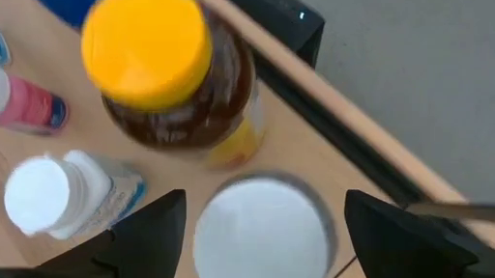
(1) Hauling the white-capped bottle at [72, 193] over to the yellow-capped bottle at [167, 58], which side of the white-capped bottle at [72, 193] is the leading side, left or right?
Solution: right
(2) Which way would you flick the white-capped bottle at [72, 193], right or left from the camera's view, to shrink its gap to the yellow-capped bottle at [167, 58]?
Solution: right
(3) If a robot cleared objects in order of distance from the camera, nearest first, would the white-capped bottle at [72, 193] be cleared before the yellow-capped bottle at [167, 58]?
Solution: no
(4) If the yellow-capped bottle at [167, 58] gets picked up only if it is not closer to the camera than the white-capped bottle at [72, 193], does the yellow-capped bottle at [167, 58] get picked up?
Solution: no
(5) If the photo is trimmed a little at a time from the bottom, which of the white-capped bottle at [72, 193] or the yellow-capped bottle at [167, 58] gets cut off first?
Solution: the white-capped bottle
